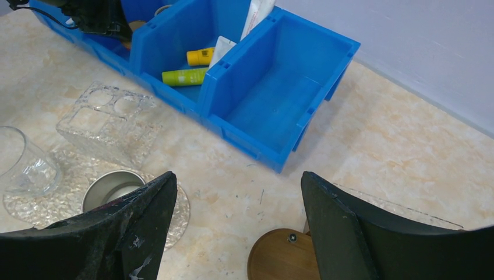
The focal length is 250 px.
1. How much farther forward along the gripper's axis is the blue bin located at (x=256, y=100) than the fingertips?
29.2cm.
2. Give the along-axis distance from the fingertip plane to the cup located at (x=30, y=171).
Looks like 10.6cm.
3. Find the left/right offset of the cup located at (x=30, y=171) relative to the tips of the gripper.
Close to 28.8cm left.
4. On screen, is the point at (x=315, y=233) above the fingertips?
No.
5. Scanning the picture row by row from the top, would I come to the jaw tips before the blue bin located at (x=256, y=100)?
No.
